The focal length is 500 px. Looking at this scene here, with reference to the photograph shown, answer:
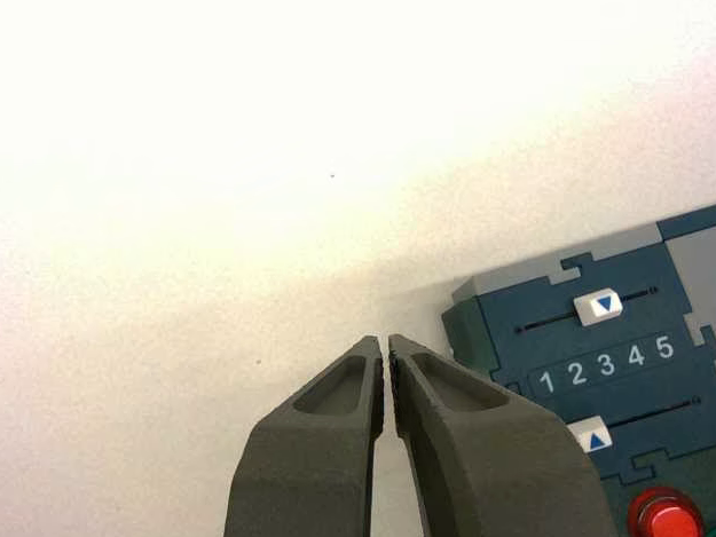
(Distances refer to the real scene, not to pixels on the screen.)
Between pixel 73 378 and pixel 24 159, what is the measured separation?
0.173 m

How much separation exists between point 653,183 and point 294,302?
0.866 feet

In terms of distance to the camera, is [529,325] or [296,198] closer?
[529,325]

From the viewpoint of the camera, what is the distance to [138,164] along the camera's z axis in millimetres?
369

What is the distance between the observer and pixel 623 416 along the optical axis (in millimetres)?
239

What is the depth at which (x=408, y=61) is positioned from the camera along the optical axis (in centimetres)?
37.3

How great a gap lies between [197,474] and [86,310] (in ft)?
0.460

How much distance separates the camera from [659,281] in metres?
0.249

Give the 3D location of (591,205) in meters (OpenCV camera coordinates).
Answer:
(0.163, -0.044, 0.347)

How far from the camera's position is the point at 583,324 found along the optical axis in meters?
0.245

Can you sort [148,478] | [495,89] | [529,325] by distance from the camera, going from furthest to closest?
[495,89]
[148,478]
[529,325]

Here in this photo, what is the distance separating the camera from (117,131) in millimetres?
374

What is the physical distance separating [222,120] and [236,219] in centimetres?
7.8

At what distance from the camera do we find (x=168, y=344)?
344 mm

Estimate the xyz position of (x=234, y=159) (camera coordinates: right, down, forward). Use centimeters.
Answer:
(-9.1, -8.0, 36.6)

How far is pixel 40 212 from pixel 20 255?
0.116 feet

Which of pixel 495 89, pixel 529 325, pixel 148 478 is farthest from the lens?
pixel 495 89

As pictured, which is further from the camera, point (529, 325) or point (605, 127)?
point (605, 127)

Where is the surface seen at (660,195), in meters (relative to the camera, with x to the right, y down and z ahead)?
(0.210, -0.051, 0.346)

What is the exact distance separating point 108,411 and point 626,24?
18.39 inches

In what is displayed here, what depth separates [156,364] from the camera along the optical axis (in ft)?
1.121

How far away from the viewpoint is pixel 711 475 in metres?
0.232

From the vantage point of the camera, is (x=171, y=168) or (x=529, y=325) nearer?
(x=529, y=325)
